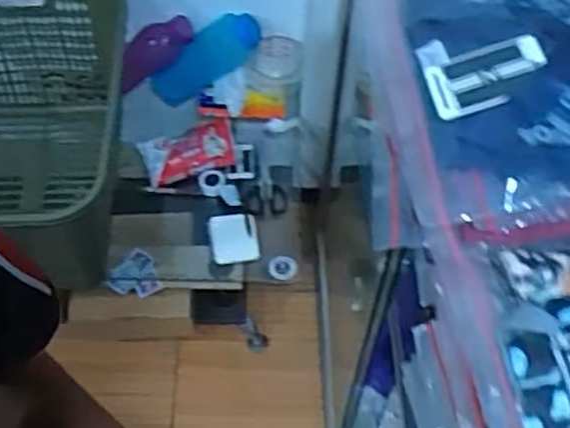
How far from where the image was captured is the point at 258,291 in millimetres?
1742

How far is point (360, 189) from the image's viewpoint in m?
1.954

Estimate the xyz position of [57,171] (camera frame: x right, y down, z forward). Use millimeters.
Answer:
(-507, -95, 1647)

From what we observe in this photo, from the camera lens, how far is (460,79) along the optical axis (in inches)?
22.75

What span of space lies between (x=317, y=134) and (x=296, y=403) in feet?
1.954

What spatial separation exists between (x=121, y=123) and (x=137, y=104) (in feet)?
0.225

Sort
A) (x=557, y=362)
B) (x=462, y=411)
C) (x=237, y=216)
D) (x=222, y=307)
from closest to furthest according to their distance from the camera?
1. (x=557, y=362)
2. (x=462, y=411)
3. (x=237, y=216)
4. (x=222, y=307)

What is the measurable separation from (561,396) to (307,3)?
107.4 centimetres

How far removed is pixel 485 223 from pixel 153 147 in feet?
3.362

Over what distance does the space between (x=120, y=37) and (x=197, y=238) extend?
444 mm

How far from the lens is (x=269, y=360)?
5.501 ft

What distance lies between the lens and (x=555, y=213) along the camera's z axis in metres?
0.529

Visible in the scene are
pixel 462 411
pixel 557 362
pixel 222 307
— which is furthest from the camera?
pixel 222 307

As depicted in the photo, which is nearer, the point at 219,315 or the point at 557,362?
the point at 557,362

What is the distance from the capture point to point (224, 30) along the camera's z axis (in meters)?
1.461

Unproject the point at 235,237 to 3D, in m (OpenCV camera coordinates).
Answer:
(-0.094, 0.044, 1.401)

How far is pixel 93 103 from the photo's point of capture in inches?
61.94

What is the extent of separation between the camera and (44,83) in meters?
1.536

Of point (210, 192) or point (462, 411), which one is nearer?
point (462, 411)

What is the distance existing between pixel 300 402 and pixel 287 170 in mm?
580

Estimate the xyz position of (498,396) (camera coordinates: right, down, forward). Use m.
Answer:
(0.131, 0.112, 0.469)

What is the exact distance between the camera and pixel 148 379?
167.0 cm
